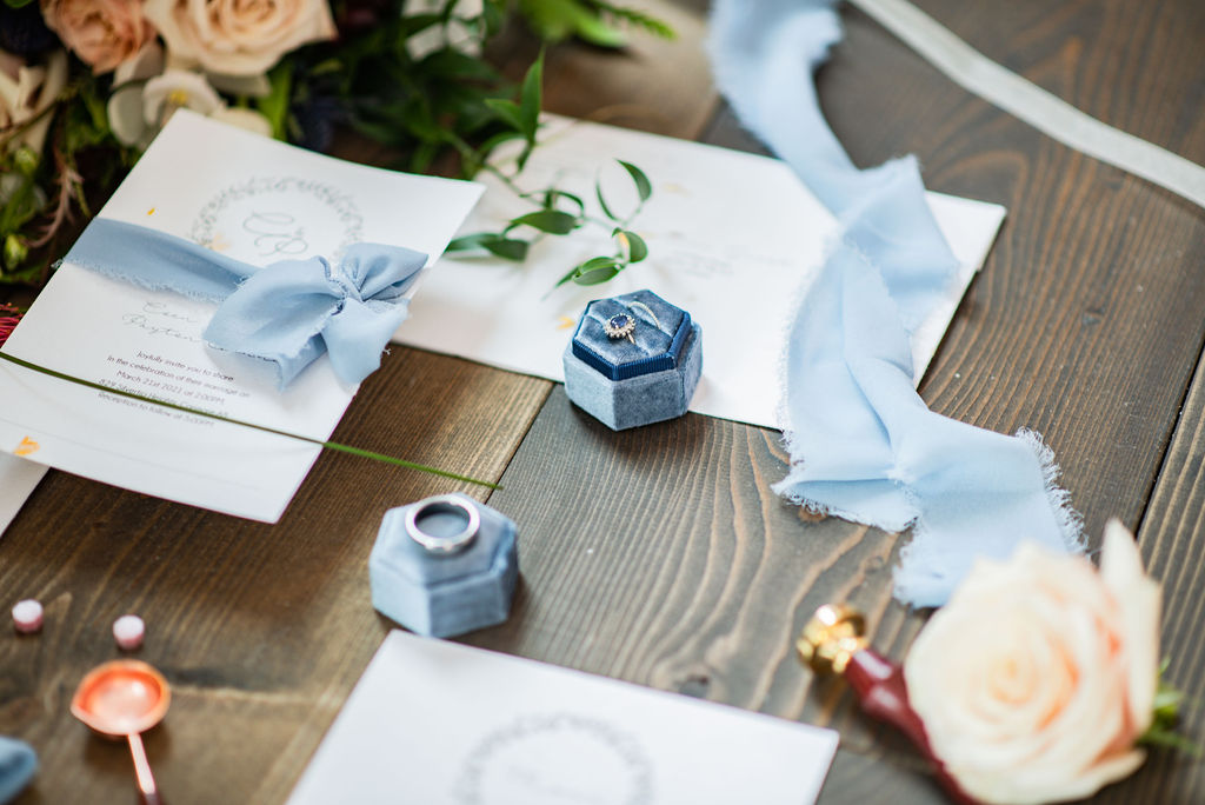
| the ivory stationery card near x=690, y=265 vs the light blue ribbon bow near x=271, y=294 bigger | ivory stationery card |
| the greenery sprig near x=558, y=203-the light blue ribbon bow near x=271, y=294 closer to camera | light blue ribbon bow |
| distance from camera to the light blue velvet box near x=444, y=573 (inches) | 20.2 |
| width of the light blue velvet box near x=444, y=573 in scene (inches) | 1.8 |
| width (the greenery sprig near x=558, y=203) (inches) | 3.1 |
